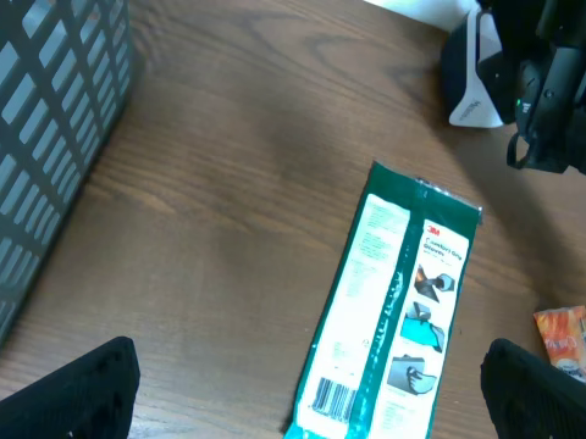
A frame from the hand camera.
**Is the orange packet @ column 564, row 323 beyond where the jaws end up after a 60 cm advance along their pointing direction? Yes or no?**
no

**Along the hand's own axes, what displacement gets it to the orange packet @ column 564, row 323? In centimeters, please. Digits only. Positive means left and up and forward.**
-27.3, -21.0, 25.6

